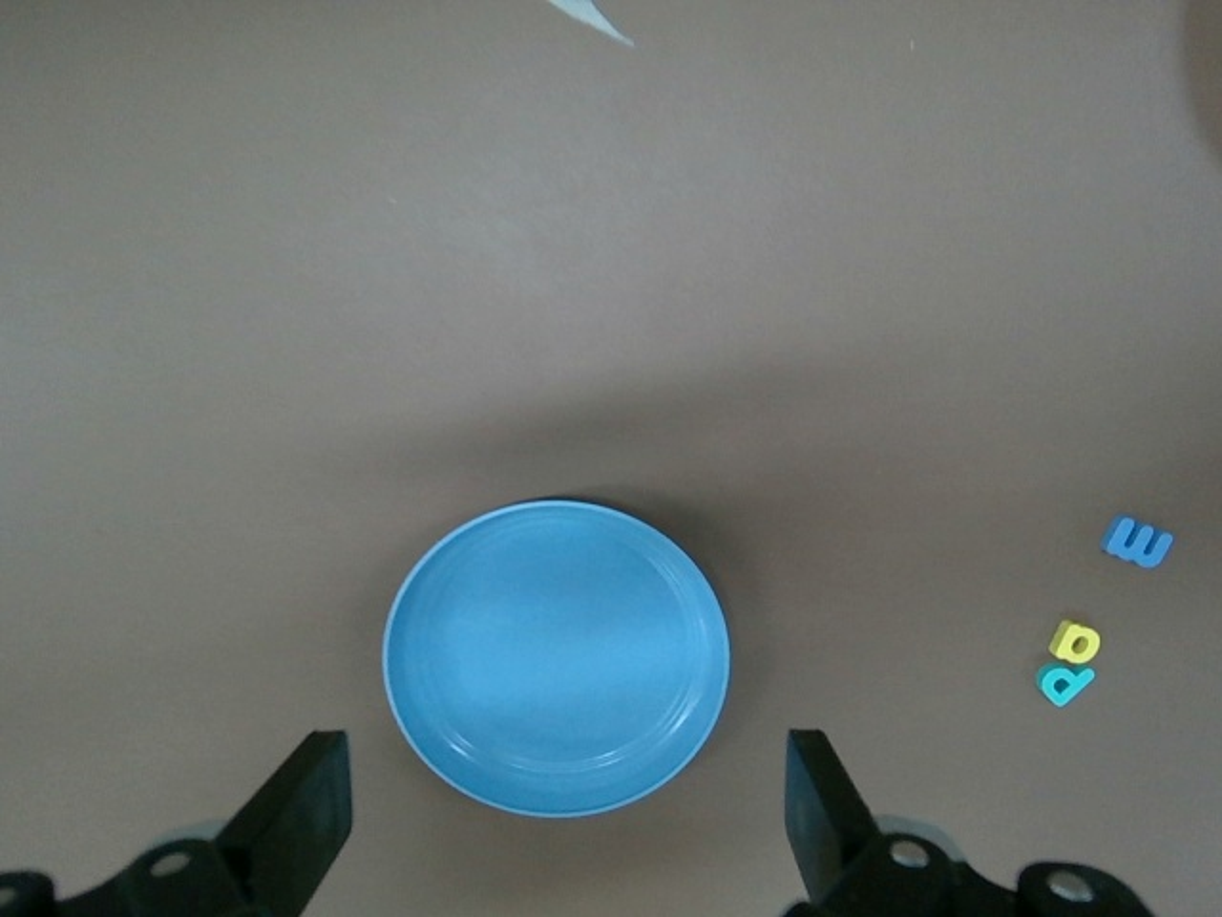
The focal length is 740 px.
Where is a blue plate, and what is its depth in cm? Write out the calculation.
Position in the image: (558, 648)
Edges: (384, 659), (728, 659)
Span in pixels = 728 - 384 = 344 px
Actual span ≈ 19.6 cm
Depth = focal length · actual span / span in pixels = 740 · 19.6 / 344 = 42.2 cm
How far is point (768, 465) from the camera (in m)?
0.429
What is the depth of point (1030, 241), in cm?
40.9
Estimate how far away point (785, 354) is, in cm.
41.6
